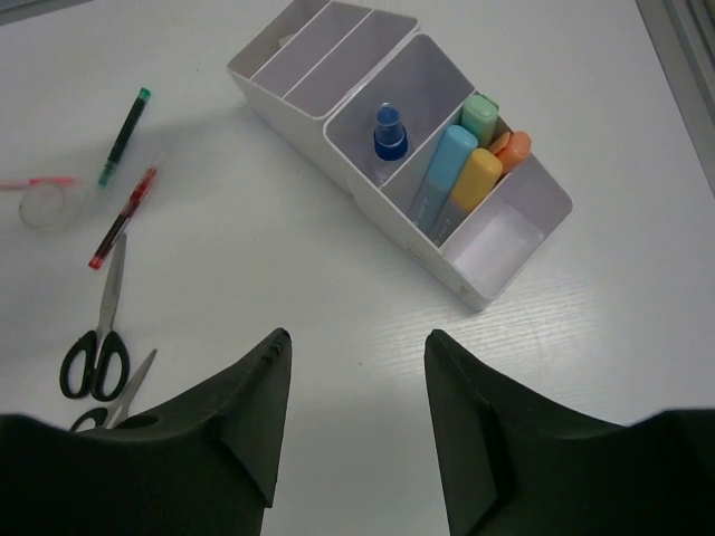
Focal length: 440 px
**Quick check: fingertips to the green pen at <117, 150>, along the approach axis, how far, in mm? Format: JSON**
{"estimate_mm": 304}

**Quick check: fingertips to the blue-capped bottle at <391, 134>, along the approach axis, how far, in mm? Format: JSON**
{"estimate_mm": 164}

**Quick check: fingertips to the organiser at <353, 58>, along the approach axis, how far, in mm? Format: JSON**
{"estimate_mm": 240}

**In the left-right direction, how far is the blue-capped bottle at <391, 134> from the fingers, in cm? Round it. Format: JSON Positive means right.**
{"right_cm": 2}

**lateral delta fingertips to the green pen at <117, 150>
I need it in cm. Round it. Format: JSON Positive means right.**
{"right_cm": -24}

